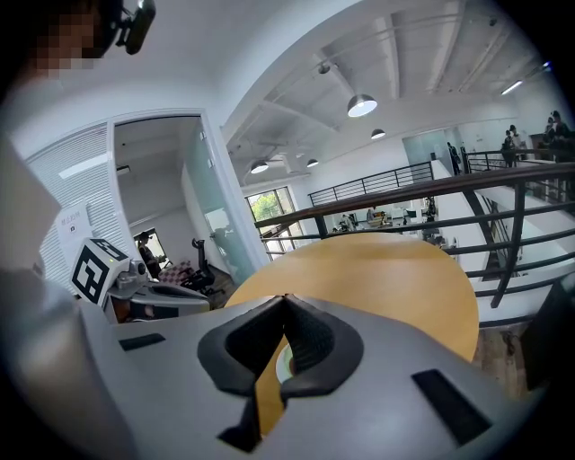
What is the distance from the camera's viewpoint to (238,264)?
1677mm

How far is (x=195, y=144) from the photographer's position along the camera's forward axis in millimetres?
1358

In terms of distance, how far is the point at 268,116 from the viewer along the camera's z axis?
10.582 feet

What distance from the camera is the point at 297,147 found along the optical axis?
5640 millimetres

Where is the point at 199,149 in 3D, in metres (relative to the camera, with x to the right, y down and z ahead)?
(-1.037, -0.900, 1.326)

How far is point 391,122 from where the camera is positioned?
4022 millimetres

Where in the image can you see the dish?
[286, 364]

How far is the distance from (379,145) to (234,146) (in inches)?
241.41

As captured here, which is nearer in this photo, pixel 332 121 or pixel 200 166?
pixel 200 166

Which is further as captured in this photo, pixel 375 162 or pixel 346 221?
pixel 346 221

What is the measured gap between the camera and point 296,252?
0.91 meters

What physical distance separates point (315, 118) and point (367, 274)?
5.37m

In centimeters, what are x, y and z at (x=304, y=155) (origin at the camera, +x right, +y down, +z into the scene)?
(87.2, -351.9, 640.8)

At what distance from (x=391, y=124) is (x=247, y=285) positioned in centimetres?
733.9

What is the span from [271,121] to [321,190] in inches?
185.25

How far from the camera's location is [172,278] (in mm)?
1824

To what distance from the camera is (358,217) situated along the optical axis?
657.3 cm

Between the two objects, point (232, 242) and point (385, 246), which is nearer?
point (385, 246)
